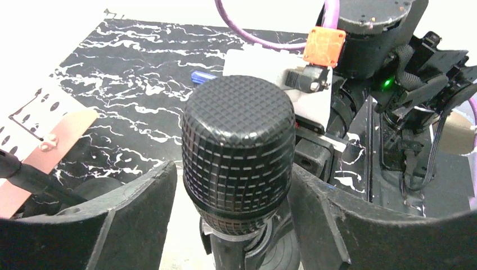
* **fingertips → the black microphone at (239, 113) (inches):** 2.9
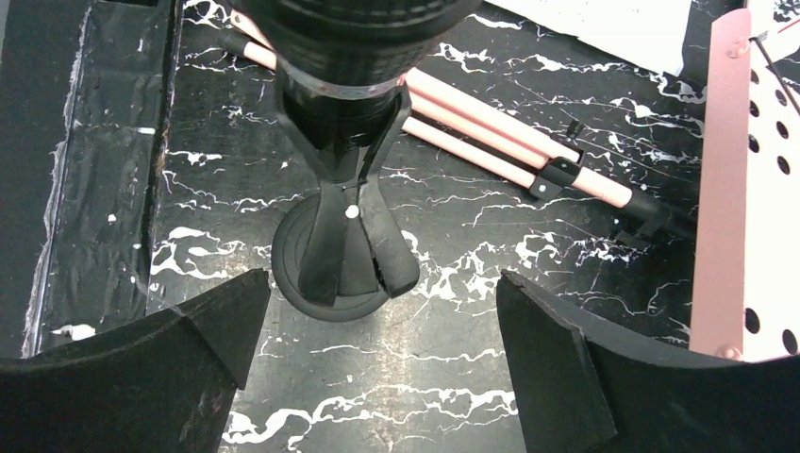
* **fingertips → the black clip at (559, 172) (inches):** 10.1
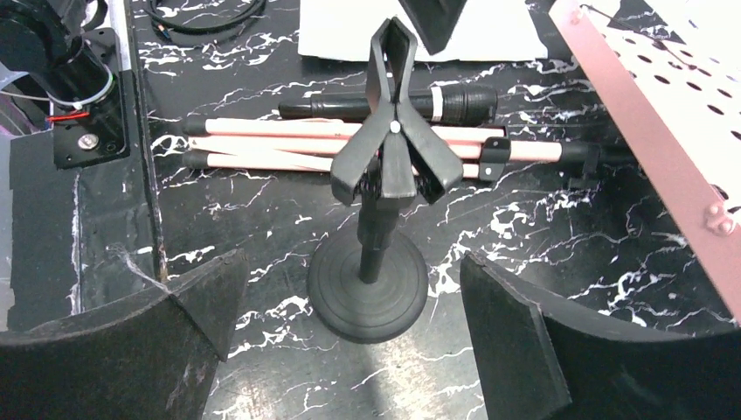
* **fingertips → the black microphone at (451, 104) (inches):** 11.7
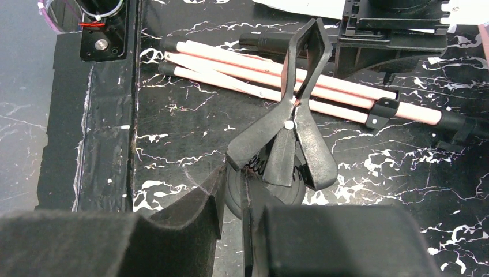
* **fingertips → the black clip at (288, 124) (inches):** 2.0
